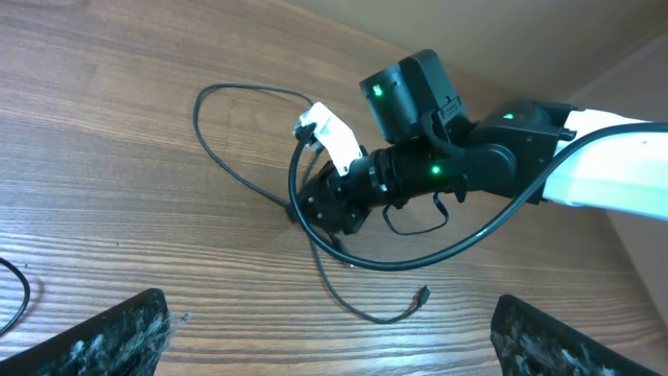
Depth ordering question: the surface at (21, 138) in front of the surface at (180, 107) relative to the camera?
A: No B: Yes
B: Yes

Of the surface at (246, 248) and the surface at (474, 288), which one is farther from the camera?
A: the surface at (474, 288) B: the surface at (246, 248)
A: the surface at (474, 288)

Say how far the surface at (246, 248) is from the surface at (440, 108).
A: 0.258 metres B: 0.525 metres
A: 0.258 metres

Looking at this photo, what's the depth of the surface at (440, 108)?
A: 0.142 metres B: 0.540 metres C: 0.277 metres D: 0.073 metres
C: 0.277 metres

